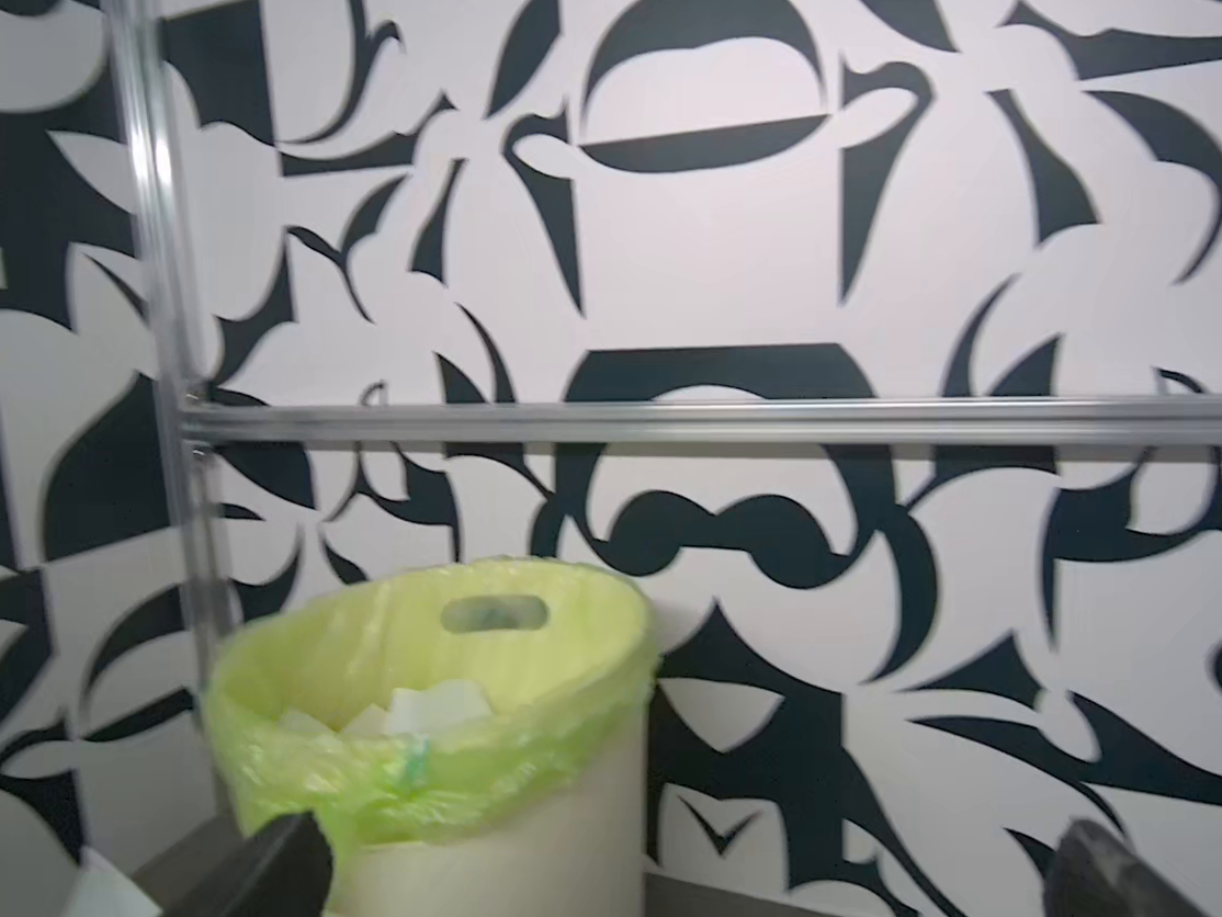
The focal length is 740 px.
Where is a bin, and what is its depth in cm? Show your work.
Position in the image: (485, 819)
Edges: (234, 807), (642, 826)
Apparent span = √((642 - 234)² + (826 - 807)²) = 408 px
Real span ≈ 20.9 cm
Depth = focal length · real span / apparent span = 740 · 20.9 / 408 = 37.9 cm
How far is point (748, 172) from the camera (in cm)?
60.4
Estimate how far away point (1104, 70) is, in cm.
50.1
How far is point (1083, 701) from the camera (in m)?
0.567
